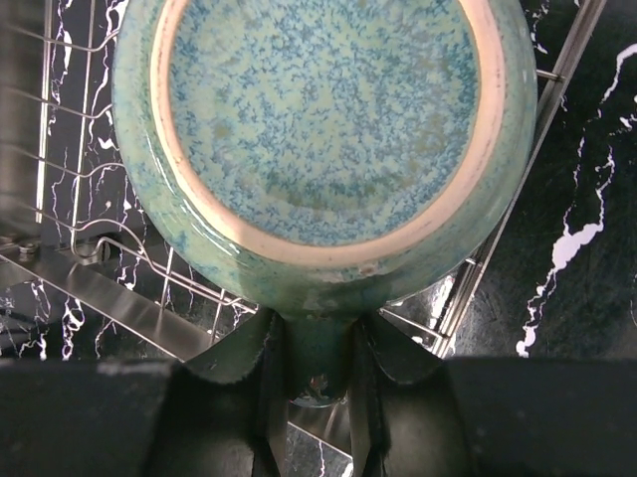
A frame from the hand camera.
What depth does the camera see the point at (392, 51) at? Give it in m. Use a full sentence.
From where the picture was taken, the point at (392, 51) is about 0.086 m away.
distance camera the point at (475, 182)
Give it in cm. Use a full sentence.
The point at (475, 182) has a depth from the camera of 8.8 cm.
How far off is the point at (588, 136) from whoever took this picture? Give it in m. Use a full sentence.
The camera sees the point at (588, 136) at a depth of 0.181 m.
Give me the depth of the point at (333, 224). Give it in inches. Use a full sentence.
The camera sees the point at (333, 224) at a depth of 3.6 in.
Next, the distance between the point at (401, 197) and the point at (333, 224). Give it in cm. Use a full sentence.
The estimated distance from the point at (333, 224) to the point at (401, 197) is 1.7 cm.
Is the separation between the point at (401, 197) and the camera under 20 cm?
Yes.
